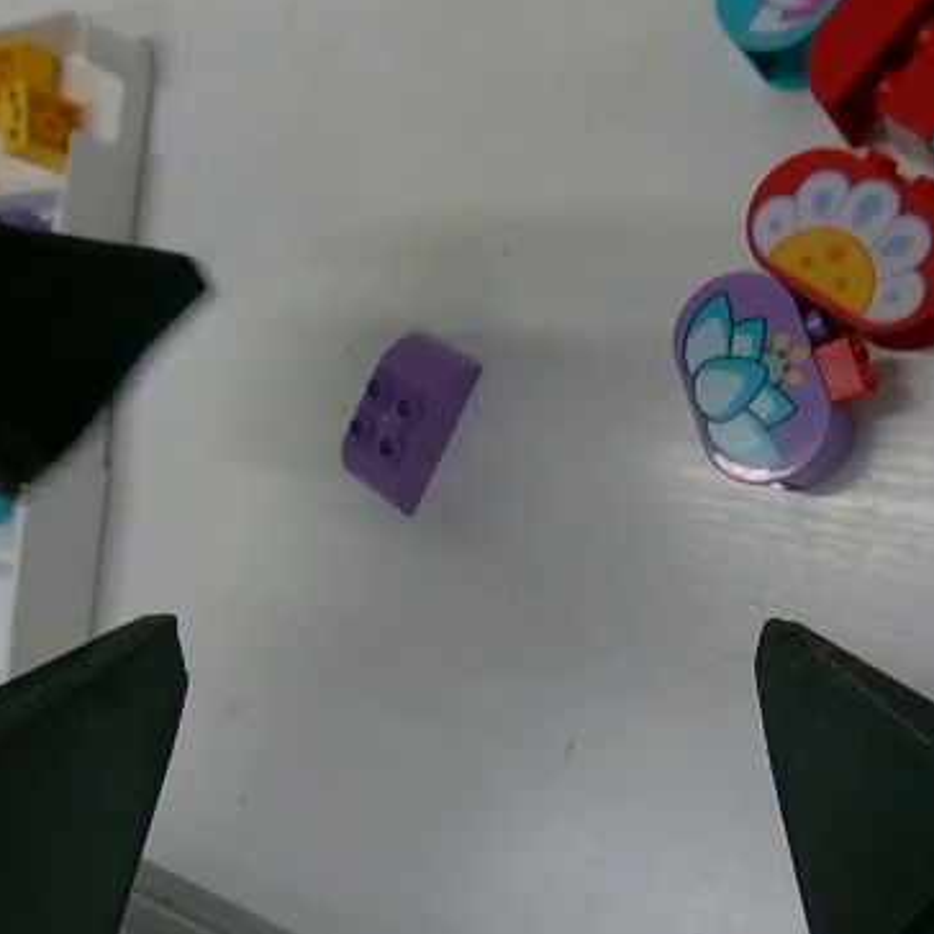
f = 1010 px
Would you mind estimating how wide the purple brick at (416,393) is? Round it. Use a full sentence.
To grasp the purple brick at (416,393), the gripper must open about 3 cm.

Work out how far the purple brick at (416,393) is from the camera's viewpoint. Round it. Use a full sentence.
Along the camera's viewing axis, the purple brick at (416,393) is 36 cm out.

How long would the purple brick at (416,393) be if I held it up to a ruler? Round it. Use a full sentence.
The span of the purple brick at (416,393) along its longest direction is 6 cm.

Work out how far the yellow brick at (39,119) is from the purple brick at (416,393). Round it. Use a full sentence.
The distance separating the yellow brick at (39,119) and the purple brick at (416,393) is roughly 27 cm.

